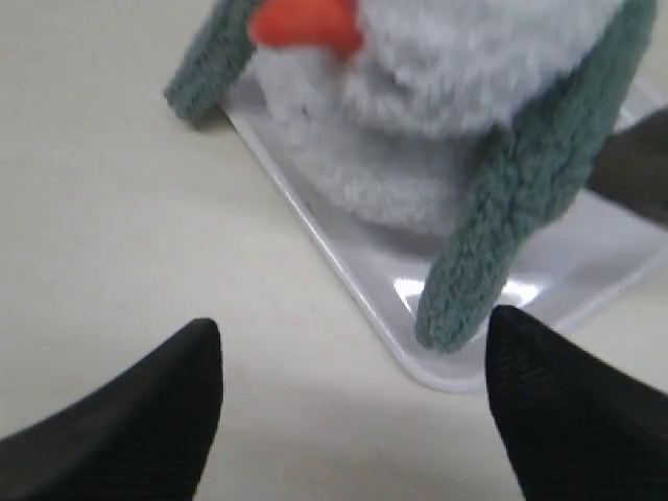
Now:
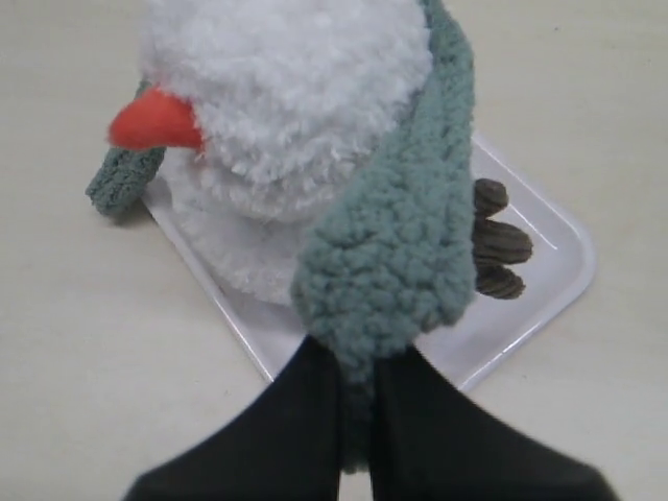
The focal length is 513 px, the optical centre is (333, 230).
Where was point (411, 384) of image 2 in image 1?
on the gripper
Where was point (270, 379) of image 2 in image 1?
[361, 299]
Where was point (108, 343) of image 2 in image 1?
[191, 253]
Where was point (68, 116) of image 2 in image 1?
[131, 2]
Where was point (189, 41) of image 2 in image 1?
out of view
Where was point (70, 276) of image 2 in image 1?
[147, 181]
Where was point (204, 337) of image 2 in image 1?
[290, 252]
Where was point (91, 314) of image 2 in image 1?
[172, 222]
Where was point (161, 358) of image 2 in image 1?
[247, 271]
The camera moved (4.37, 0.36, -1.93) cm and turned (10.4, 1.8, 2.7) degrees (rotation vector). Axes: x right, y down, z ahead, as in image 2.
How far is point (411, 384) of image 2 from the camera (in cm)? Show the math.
In image 1: it moves with the camera, so can't triangulate
Depth by eye ≈ 8.2 cm
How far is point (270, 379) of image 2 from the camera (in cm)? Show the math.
In image 1: (361, 299)
Lens distortion: small
With the camera's turn undone = (361, 299) rotated by (-10.4, -1.8, -2.7) degrees = (351, 396)
Disparity in x = 351 - 270 = 81 px
Pixels from centre = 351 - 333 = 18 px
Depth = (focal length · move right - pixels from centre · move ahead) / disparity = (513 · 4.37 - 18 · (-1.93)) / 81 = (2241.81 - (-34.74)) / 81 = 2276.55 / 81 = 28.1 cm
